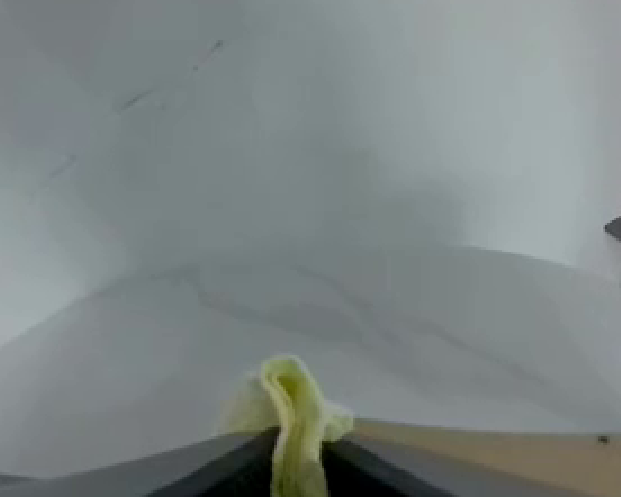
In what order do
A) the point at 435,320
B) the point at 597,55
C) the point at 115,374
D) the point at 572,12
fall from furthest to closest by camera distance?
the point at 597,55 → the point at 572,12 → the point at 115,374 → the point at 435,320

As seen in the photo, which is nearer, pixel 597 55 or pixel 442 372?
pixel 442 372

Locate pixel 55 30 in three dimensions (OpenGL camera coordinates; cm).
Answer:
(-26.5, 23.2, -27.1)

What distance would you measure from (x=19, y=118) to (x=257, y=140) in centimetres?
28.5

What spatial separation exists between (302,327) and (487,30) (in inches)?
15.63

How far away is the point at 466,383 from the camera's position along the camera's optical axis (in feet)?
0.49

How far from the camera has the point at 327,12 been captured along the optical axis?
0.31 meters

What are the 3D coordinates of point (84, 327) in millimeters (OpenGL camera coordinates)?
(-284, -97, -372)

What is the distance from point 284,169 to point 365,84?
5.33 inches

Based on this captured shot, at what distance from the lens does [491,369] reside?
150 millimetres

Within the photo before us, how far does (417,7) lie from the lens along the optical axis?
0.32 meters

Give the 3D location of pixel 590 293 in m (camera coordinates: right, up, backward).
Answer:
(0.152, -0.023, -0.152)

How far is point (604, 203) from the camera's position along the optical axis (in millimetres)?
502

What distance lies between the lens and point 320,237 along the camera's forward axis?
448 millimetres

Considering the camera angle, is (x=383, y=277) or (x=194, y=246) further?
(x=194, y=246)

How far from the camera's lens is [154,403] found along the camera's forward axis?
0.23 metres

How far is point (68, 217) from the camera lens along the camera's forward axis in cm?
37.8

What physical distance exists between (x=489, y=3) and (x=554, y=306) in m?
0.37

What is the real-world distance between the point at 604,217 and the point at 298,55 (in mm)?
605

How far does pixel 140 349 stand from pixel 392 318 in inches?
9.04

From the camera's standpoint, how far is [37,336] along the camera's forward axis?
0.42 metres

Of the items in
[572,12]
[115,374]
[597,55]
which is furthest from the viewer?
[597,55]

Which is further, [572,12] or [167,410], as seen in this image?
[572,12]
